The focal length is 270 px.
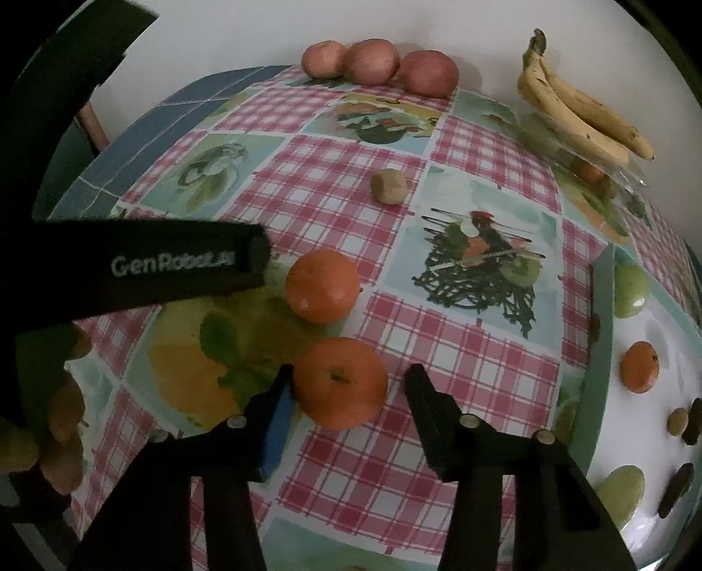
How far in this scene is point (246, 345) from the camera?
13.6 cm

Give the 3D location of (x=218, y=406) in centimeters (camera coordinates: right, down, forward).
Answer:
(-6.9, 5.5, 12.2)

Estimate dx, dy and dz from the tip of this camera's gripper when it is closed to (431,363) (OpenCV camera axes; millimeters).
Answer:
(41, -5, 1)

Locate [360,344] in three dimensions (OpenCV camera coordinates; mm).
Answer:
(5, 18, 116)

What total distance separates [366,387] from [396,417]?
0.098ft

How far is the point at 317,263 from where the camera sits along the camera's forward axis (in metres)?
0.12

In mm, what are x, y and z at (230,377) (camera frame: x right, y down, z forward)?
(-63, 40, 129)

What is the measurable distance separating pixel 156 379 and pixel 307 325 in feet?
0.33

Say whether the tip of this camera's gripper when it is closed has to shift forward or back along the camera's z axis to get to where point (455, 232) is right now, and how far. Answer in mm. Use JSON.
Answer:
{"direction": "forward", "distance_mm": 35}

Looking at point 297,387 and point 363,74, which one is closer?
point 297,387

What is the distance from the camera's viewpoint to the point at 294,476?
0.352 ft

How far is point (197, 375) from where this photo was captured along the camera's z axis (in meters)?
0.13

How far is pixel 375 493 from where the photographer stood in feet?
0.34

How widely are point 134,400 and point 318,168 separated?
212 millimetres

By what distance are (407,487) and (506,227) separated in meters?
0.18

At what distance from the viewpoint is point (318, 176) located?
0.619ft

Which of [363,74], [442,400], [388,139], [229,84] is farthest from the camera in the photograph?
[229,84]

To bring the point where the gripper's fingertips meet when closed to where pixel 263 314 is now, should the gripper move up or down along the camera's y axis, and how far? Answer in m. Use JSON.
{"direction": "up", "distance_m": 0.030}

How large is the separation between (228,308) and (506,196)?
216mm

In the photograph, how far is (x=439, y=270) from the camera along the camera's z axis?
153 mm

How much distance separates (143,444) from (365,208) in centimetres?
21.0

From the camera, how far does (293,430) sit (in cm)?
11.7

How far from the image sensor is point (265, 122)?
233mm

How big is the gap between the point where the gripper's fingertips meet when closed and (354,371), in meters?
0.03

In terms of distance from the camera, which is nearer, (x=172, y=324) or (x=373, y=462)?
(x=373, y=462)

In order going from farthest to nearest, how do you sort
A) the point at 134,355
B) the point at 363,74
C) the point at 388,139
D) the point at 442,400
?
the point at 363,74, the point at 388,139, the point at 134,355, the point at 442,400
